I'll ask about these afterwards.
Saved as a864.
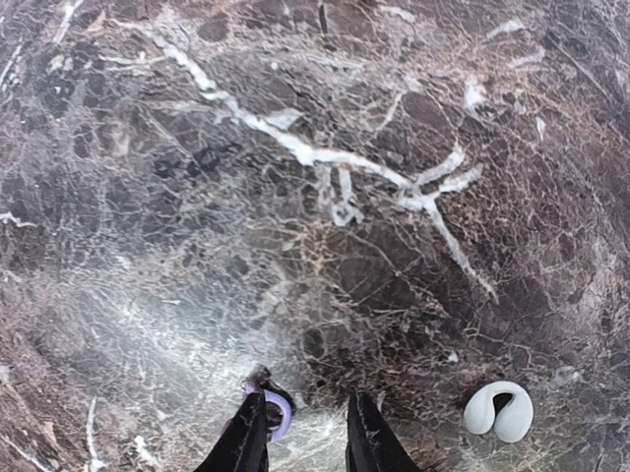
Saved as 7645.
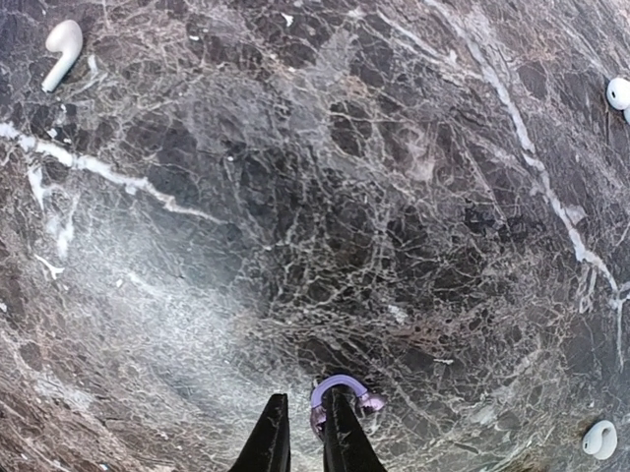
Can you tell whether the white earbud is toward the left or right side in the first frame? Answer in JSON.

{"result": "right"}

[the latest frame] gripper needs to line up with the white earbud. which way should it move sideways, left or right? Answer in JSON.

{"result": "left"}

